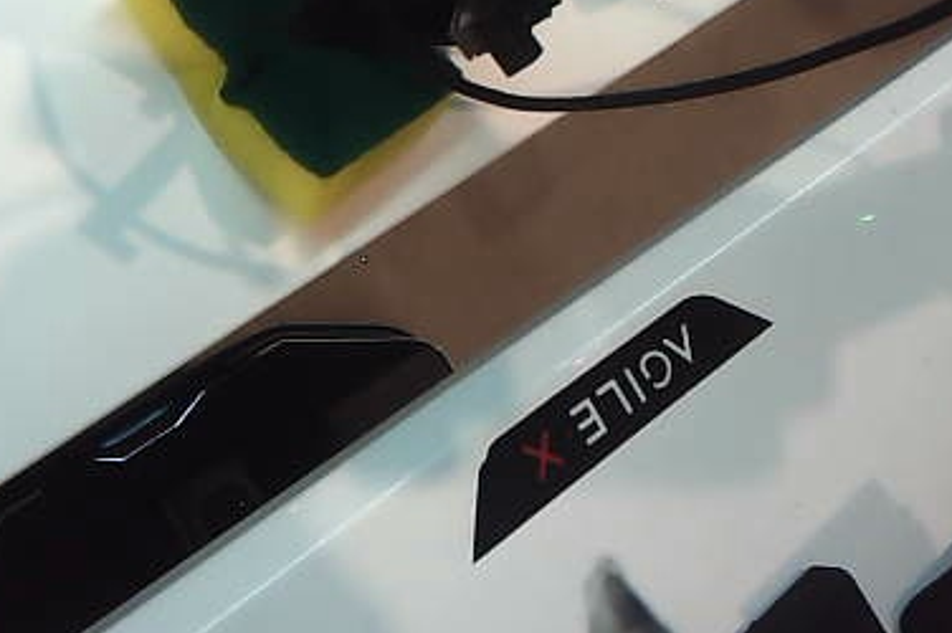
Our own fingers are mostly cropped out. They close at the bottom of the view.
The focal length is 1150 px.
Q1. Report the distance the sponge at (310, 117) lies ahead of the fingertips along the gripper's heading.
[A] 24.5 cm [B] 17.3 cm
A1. A

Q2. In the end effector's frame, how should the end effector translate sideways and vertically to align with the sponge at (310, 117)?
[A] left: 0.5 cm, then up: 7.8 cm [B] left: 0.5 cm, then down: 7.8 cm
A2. B

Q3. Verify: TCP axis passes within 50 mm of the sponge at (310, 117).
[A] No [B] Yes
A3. A

